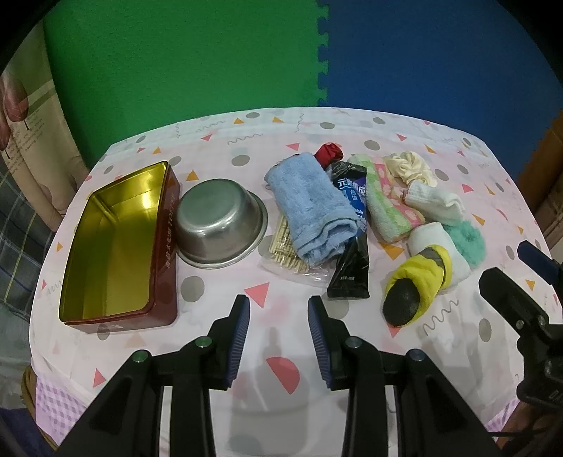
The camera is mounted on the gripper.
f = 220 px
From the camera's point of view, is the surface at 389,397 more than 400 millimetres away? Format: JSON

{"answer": false}

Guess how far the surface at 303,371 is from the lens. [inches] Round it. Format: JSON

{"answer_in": 7}

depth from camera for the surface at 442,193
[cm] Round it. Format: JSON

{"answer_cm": 19}

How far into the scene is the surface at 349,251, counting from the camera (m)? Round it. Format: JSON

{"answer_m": 0.20}

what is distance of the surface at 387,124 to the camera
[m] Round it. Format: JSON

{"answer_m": 0.40}

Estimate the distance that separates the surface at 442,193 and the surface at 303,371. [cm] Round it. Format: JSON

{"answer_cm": 24}

